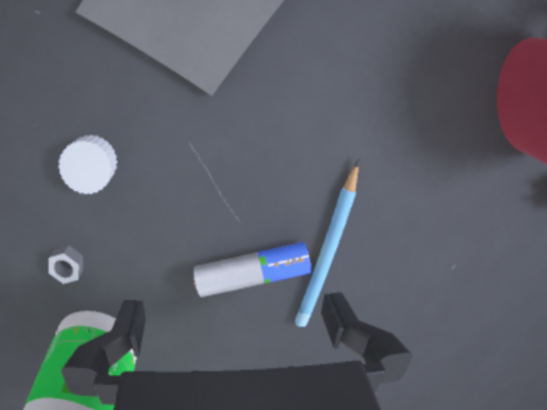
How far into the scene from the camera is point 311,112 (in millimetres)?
188

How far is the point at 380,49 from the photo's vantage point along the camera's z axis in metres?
0.180

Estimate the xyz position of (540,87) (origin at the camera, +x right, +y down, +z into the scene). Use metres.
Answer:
(0.150, -0.066, 0.163)

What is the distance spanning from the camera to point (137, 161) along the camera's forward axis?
18.3cm

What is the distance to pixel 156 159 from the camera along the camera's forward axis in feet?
0.606

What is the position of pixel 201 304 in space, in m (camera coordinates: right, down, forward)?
(-0.045, 0.063, 0.226)

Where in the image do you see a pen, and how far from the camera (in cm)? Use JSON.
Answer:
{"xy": [328, 247], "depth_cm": 21.4}

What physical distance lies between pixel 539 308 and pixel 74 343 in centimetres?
40.1

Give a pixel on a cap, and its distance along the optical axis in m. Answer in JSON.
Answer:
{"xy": [87, 163], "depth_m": 0.166}

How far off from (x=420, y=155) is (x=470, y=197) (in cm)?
5.4

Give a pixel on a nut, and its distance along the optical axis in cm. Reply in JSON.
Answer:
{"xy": [63, 271], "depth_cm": 19.6}

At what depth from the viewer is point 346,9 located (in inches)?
6.66

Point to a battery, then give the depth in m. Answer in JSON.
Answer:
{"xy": [251, 269], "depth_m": 0.201}

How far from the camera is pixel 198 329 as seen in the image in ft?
0.770

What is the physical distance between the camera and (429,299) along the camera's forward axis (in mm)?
257

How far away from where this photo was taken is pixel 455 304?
26.6 centimetres

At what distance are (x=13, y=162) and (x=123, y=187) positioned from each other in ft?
0.221
